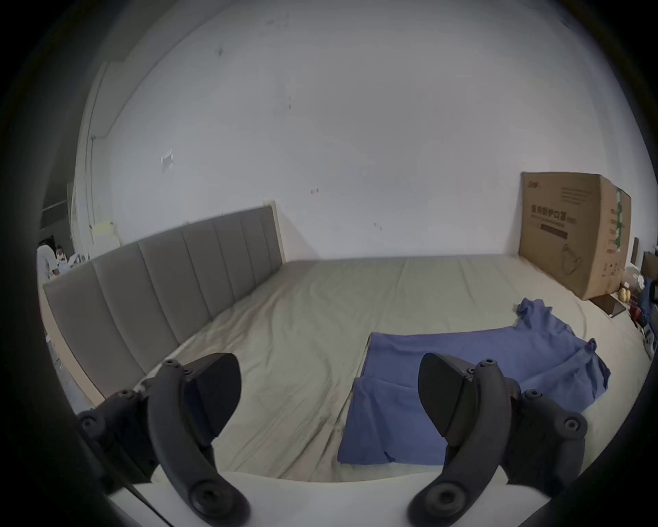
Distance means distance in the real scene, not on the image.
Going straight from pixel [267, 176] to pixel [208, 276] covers 735 mm.
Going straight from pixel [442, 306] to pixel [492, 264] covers 517 mm.
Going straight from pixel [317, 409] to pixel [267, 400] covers 106 mm.
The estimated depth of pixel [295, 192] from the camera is 1071 mm.
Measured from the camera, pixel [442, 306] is 537 mm away.
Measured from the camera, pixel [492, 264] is 746 mm away.
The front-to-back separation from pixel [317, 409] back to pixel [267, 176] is 779 mm.
